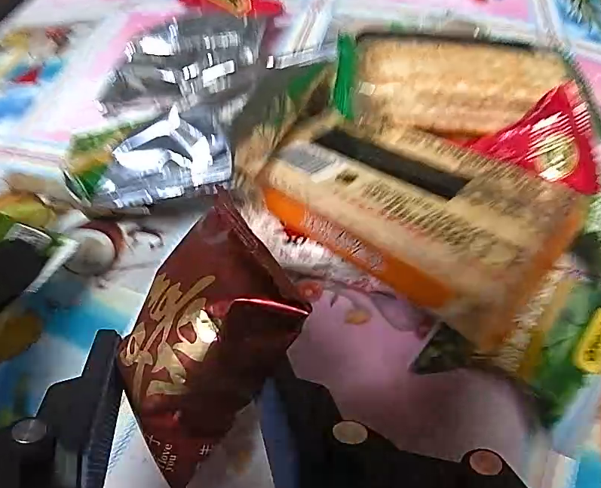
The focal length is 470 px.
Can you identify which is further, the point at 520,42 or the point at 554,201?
the point at 520,42

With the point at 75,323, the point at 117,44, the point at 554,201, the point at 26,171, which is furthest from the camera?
the point at 117,44

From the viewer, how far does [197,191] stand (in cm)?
14.9

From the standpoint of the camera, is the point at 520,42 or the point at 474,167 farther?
the point at 520,42

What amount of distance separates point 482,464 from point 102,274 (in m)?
0.155

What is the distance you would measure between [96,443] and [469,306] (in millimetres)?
84

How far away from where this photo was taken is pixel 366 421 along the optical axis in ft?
0.454

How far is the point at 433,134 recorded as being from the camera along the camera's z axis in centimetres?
16.0

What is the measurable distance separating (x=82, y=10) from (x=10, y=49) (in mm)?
68

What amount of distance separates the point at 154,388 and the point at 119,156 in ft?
0.328

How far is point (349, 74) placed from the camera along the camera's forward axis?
16.4 centimetres

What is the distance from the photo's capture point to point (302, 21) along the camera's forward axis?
254mm

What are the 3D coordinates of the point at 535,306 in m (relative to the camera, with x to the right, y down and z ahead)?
(0.072, 0.019, 0.125)

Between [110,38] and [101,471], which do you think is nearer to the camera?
[101,471]

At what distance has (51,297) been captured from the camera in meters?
0.171

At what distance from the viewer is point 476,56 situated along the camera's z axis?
159 millimetres

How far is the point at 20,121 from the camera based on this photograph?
0.241 m

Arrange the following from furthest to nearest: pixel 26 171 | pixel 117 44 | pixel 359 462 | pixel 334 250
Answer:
pixel 117 44, pixel 26 171, pixel 334 250, pixel 359 462

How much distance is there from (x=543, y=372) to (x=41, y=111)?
0.935ft

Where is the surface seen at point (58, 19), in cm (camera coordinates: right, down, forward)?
(-19.0, -18.7, 31.0)

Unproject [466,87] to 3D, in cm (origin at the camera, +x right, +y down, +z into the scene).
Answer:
(6.2, -5.3, 15.2)

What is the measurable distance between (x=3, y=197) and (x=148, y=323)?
0.165 metres

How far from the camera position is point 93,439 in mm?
76
